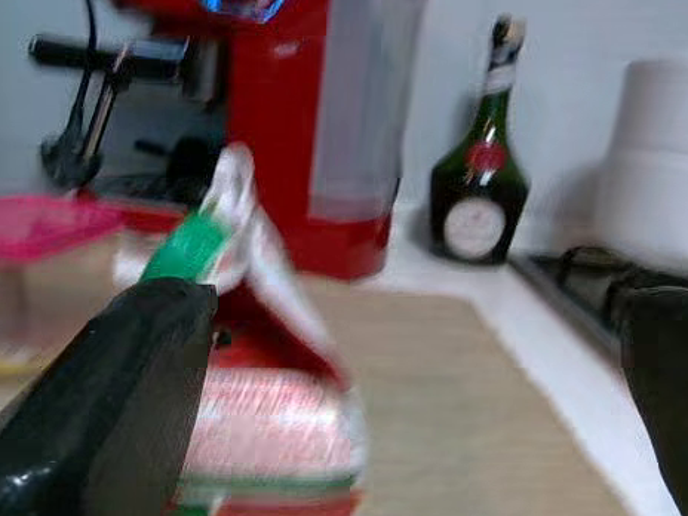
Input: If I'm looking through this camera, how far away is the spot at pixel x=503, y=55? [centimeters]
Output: Around 55.3 centimeters
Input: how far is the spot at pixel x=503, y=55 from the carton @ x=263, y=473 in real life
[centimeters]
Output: Around 50.0 centimeters
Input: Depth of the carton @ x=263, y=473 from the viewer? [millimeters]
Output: Around 151 millimeters
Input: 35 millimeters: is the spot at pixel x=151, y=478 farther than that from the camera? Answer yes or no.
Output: Yes
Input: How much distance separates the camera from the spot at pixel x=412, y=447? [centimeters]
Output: Around 24.9 centimeters
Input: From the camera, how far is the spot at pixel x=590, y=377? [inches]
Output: Around 13.7 inches
